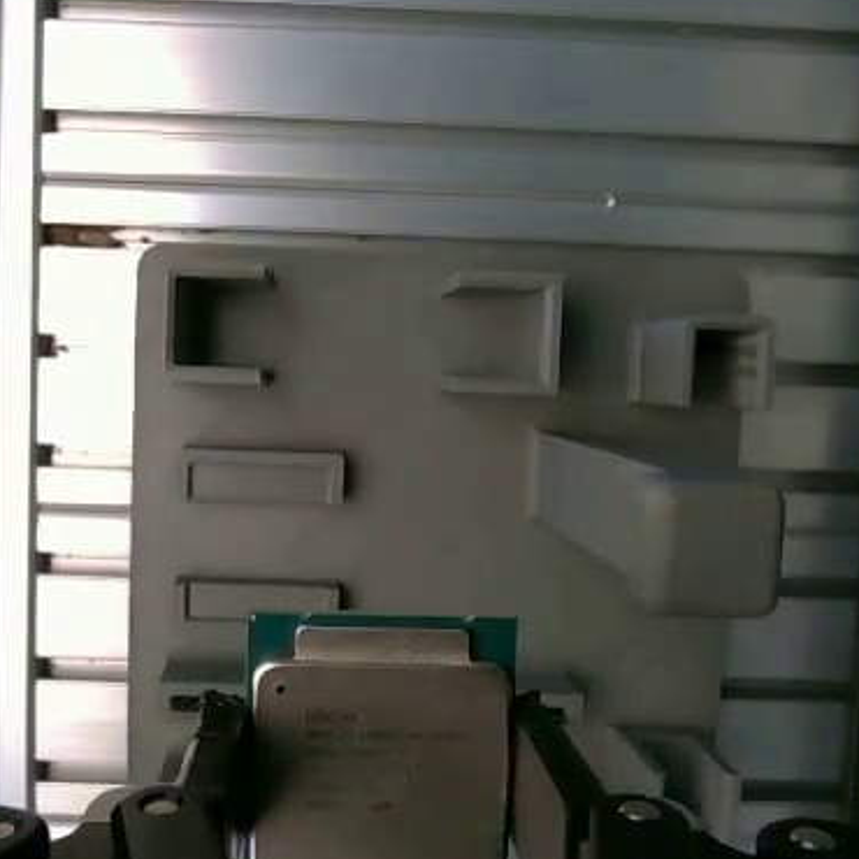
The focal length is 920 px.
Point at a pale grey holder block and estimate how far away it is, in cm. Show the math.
Location: (693, 537)
Edge pixels: (636, 600), (663, 468)
Size in the image = sqrt((663 - 636)^2 + (600 - 468)^2) = 135 px
Physical size: about 2.9 cm
Depth = focal length * physical size / size in the image = 920 * 2.9 / 135 = 19.8 cm
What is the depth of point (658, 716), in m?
0.34
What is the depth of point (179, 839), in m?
0.10
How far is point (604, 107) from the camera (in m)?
0.33
